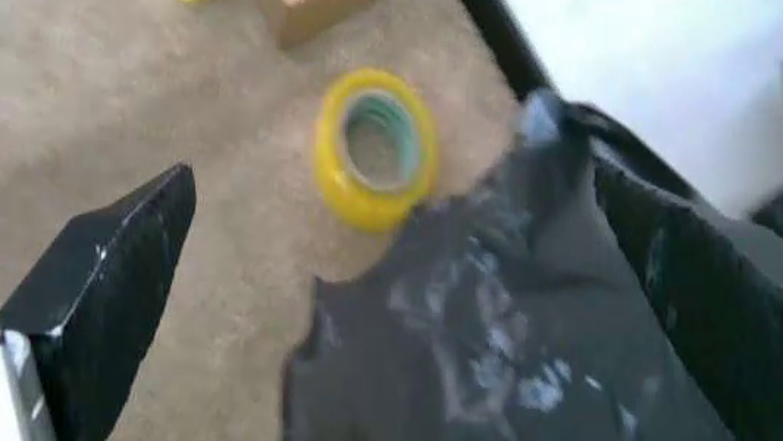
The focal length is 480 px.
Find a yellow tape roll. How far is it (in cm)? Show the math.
Position in the image: (372, 208)
Opposite edges: (315, 149), (437, 149)
Apparent size = 437 - 315 = 122 px
True size ~ 13.1 cm
Distance from the camera = focal length * true size / apparent size = 480 * 13.1 / 122 = 51.5 cm
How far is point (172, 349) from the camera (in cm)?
38.9
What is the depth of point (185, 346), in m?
0.394
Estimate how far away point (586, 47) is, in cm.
52.2
